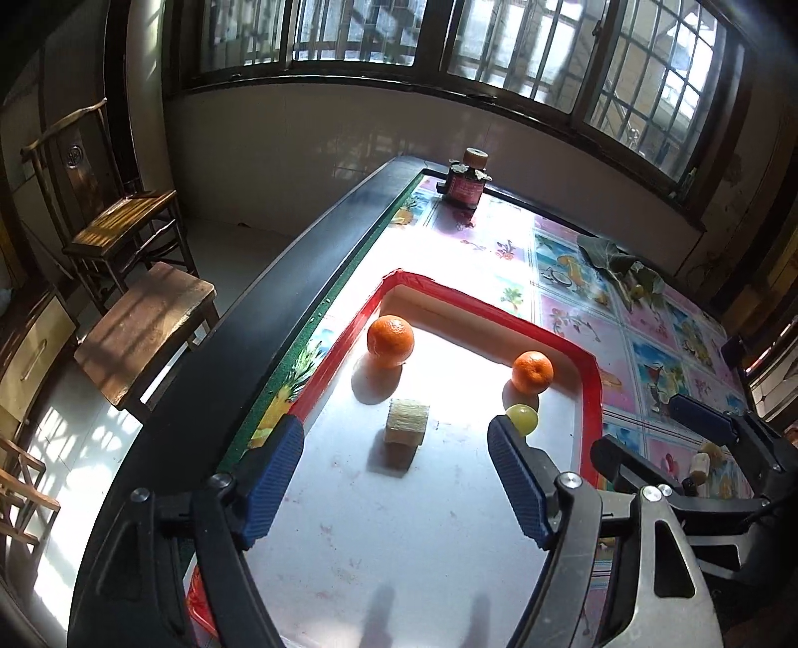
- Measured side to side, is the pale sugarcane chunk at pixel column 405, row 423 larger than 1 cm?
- yes
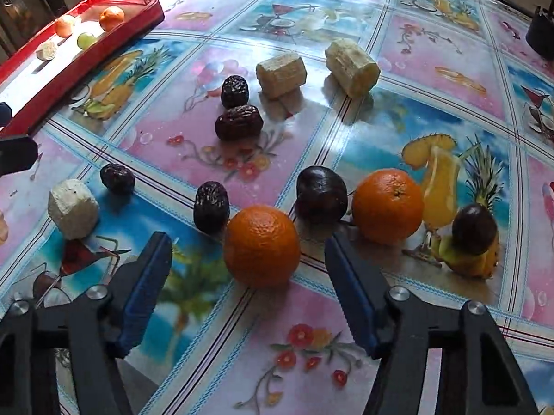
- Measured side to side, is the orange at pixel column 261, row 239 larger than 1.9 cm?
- yes
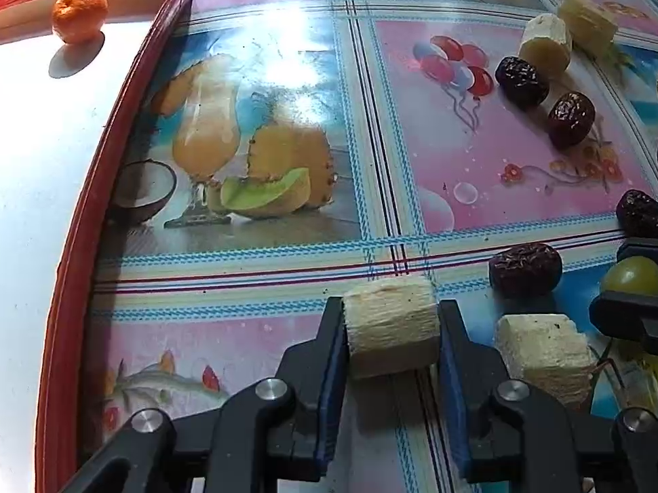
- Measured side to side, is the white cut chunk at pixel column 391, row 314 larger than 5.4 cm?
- no
